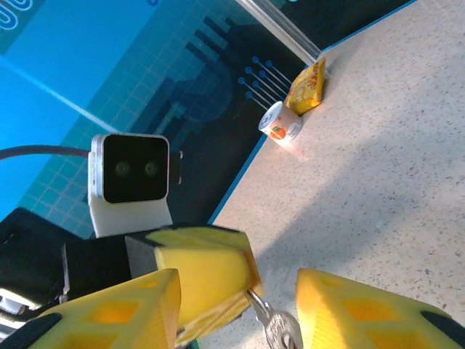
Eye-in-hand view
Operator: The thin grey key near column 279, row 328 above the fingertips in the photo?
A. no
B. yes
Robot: A.
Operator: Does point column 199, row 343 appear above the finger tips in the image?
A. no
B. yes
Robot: A.
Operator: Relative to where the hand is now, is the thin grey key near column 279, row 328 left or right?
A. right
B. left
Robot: A.
